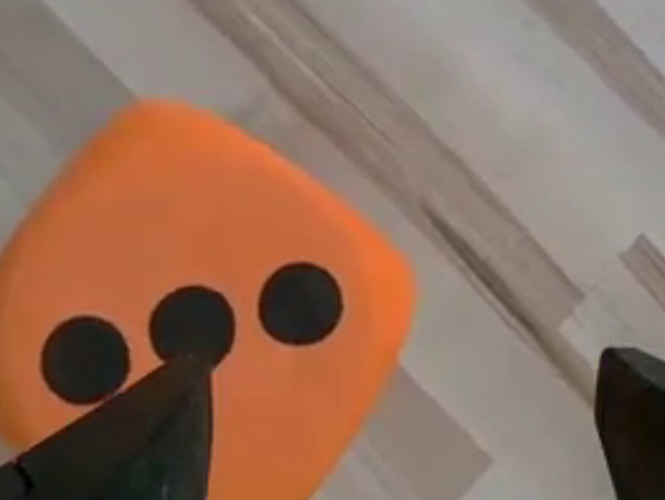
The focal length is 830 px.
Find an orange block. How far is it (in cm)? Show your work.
Position in the image: (189, 250)
Edges: (23, 226), (359, 427)
Apparent size = sqrt((359 - 23)^2 + (427 - 226)^2) = 392 px
True size: about 7.7 cm
Distance = focal length * true size / apparent size = 830 * 7.7 / 392 = 16.3 cm
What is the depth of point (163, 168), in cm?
16.5
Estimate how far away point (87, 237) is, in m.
0.162
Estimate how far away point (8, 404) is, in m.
0.160
